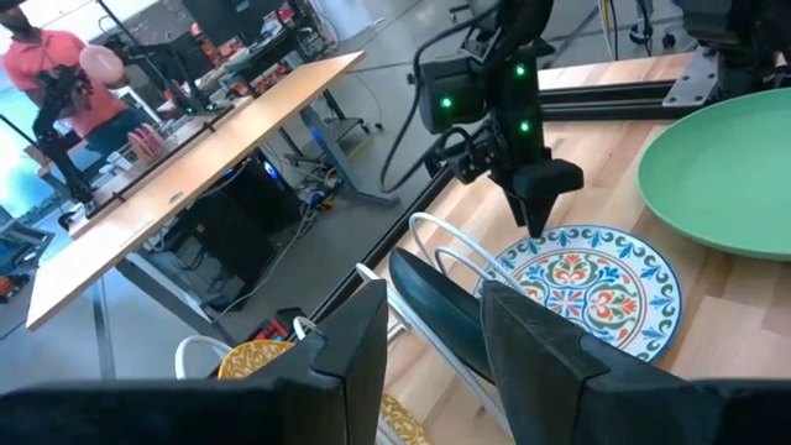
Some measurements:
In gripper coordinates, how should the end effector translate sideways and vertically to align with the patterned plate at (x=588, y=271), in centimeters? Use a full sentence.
It's 19.6 cm to the right and 14.0 cm down in the gripper's frame.
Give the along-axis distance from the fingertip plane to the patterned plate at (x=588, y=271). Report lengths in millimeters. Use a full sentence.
The along-axis distance from the fingertips to the patterned plate at (x=588, y=271) works out to 297 mm.
